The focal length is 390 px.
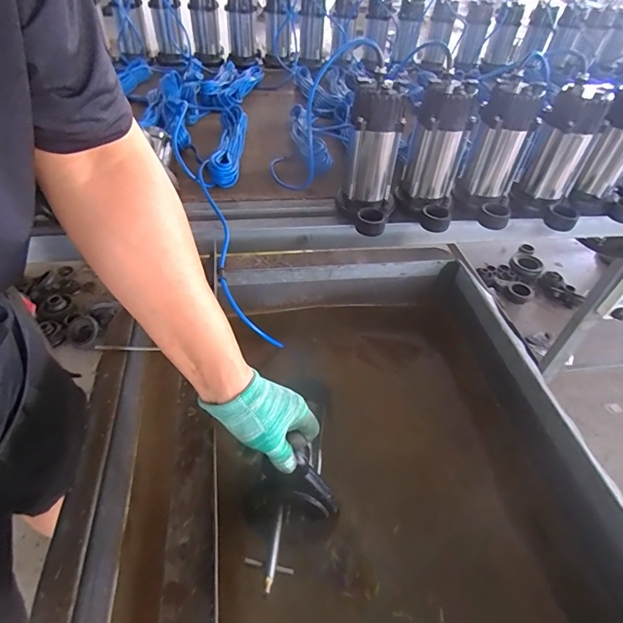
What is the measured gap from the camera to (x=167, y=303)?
362 mm

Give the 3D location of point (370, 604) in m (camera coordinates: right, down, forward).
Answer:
(0.074, 0.371, 0.496)

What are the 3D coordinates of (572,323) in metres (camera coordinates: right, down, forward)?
(0.737, 0.033, 1.106)

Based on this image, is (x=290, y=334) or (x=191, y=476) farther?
(x=290, y=334)

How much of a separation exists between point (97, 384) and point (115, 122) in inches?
12.75

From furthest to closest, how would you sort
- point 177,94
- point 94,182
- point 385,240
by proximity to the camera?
point 177,94, point 385,240, point 94,182

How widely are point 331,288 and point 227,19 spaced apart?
1237 millimetres

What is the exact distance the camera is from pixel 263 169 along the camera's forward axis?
0.91m

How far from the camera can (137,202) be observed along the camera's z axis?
33.5 centimetres

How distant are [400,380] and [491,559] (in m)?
0.29

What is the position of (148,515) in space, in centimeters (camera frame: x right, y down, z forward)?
(-24.2, 30.3, 58.2)

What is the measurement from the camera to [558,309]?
170.3cm

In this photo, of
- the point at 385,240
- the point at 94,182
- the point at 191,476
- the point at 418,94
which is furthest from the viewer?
the point at 418,94

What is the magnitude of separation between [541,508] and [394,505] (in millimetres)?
199

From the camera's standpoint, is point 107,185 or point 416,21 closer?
point 107,185

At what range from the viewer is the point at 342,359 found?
2.360ft

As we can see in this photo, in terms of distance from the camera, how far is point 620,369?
1.45m

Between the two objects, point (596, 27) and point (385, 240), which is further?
point (596, 27)

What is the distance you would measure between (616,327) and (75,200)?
1836 millimetres

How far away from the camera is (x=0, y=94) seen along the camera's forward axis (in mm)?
222

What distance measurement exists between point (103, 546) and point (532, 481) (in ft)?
1.81

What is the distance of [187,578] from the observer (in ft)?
1.14

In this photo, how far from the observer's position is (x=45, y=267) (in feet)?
5.15
